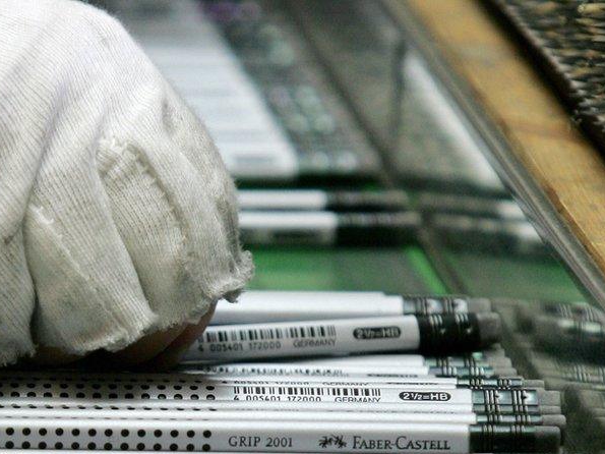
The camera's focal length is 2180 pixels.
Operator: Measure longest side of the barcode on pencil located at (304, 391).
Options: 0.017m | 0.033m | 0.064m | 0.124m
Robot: 0.033m
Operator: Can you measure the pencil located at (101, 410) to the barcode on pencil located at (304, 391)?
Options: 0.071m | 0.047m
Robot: 0.047m
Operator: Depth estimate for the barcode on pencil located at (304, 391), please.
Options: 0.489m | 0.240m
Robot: 0.489m
